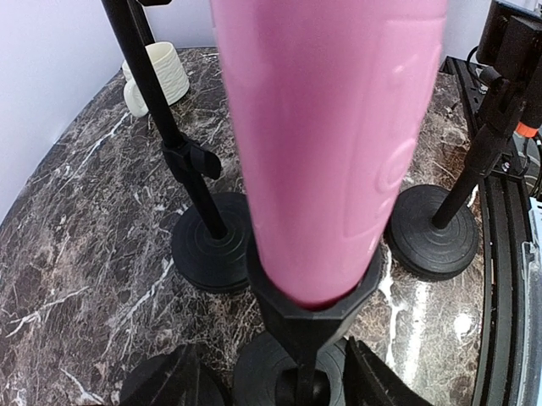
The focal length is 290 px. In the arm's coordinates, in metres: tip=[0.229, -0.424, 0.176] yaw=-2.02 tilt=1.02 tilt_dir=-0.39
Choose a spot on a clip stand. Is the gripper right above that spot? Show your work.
Clip stand: pixel (212, 233)
Going straight down, the gripper lands at: (289, 370)
Offset right in the image ≈ -0.067 m
Offset up in the image ≈ 0.124 m
Image right, in the arm's axes = (cos(yaw), sin(yaw)) = (cos(-2.02), sin(-2.02)) = (-0.434, -0.901)
Image up, in the arm's axes = (-sin(yaw), cos(yaw)) = (0.901, -0.434)
Move = offset right × image right + offset up × image up = -0.067 × (-0.434, -0.901) + 0.124 × (0.901, -0.434) = (0.141, 0.007) m
New position = tip + move = (0.229, -0.424) + (0.141, 0.007) = (0.370, -0.417) m
Distance to move = √(0.141² + 0.007²) = 0.141 m
Lined up (within 0.02 m)? 0.141 ≥ 0.02, so no
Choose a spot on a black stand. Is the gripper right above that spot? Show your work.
Black stand: pixel (432, 232)
Going straight down, the gripper lands at: (289, 370)
Offset right in the image ≈ 0.151 m
Offset up in the image ≈ 0.114 m
Image right, in the arm's axes = (cos(yaw), sin(yaw)) = (cos(-2.02), sin(-2.02)) = (-0.434, -0.901)
Image up, in the arm's axes = (-sin(yaw), cos(yaw)) = (0.901, -0.434)
Move = offset right × image right + offset up × image up = 0.151 × (-0.434, -0.901) + 0.114 × (0.901, -0.434) = (0.037, -0.186) m
New position = tip + move = (0.229, -0.424) + (0.037, -0.186) = (0.266, -0.610) m
Distance to move = √(0.037² + (-0.186)²) = 0.190 m
Lined up (within 0.02 m)? 0.190 ≥ 0.02, so no
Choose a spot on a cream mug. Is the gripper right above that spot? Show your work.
Cream mug: pixel (168, 68)
Going straight down, the gripper lands at: (289, 370)
Offset right in the image ≈ -0.161 m
Offset up in the image ≈ 0.396 m
Image right, in the arm's axes = (cos(yaw), sin(yaw)) = (cos(-2.02), sin(-2.02)) = (-0.434, -0.901)
Image up, in the arm's axes = (-sin(yaw), cos(yaw)) = (0.901, -0.434)
Move = offset right × image right + offset up × image up = -0.161 × (-0.434, -0.901) + 0.396 × (0.901, -0.434) = (0.427, -0.027) m
New position = tip + move = (0.229, -0.424) + (0.427, -0.027) = (0.656, -0.451) m
Distance to move = √(0.427² + (-0.027)²) = 0.428 m
Lined up (within 0.02 m)? 0.428 ≥ 0.02, so no
